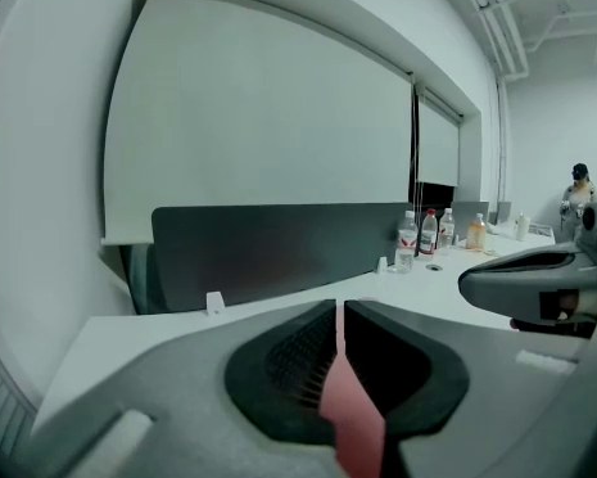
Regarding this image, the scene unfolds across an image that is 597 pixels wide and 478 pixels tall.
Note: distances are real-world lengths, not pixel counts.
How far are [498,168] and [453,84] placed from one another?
5.820ft

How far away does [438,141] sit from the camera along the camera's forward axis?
1.05 m

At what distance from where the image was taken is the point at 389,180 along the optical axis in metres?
0.84

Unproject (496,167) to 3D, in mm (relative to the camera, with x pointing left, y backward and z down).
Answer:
(-2323, -1459, -778)

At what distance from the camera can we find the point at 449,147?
114.7 centimetres

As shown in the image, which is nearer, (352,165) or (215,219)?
(215,219)

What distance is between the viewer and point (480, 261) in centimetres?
65.7

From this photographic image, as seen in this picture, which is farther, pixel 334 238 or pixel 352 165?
pixel 352 165

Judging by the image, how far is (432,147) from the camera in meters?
1.03

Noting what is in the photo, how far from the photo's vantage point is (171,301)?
42.5cm

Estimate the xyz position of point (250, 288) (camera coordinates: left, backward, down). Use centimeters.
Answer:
(11.9, -49.4, 12.3)

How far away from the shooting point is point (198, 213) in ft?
1.30

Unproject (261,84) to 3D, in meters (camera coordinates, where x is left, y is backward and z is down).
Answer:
(0.144, -0.515, -0.488)

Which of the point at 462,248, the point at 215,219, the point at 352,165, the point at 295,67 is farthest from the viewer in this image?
the point at 462,248

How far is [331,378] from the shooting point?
0.29m

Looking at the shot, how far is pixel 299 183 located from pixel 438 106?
1.29 metres

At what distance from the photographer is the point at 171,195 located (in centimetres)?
52.0

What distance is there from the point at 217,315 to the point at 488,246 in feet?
4.51

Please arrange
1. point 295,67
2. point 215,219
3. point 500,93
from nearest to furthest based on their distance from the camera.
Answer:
1. point 215,219
2. point 295,67
3. point 500,93

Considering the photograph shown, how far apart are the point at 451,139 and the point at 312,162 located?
1384 mm

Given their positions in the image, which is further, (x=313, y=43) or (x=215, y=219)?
(x=313, y=43)

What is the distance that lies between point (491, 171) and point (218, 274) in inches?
93.95

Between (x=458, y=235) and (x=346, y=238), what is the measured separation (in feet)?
2.87
